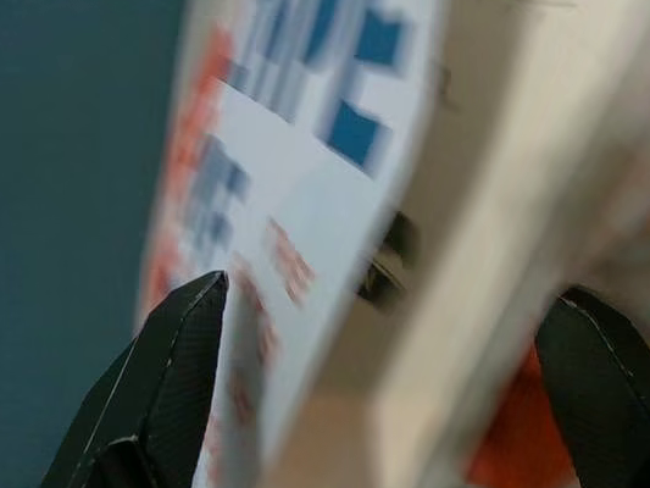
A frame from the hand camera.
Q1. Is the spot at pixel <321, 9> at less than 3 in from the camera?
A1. No.

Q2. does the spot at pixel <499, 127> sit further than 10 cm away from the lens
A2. No.

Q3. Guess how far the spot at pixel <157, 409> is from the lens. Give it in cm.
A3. Estimated at 7.2 cm.

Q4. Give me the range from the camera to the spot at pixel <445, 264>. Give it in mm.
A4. It's about 91 mm away.

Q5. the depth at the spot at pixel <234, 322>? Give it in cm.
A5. About 11.9 cm.

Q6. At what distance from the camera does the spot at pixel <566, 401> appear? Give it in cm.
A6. It's roughly 9.0 cm from the lens.

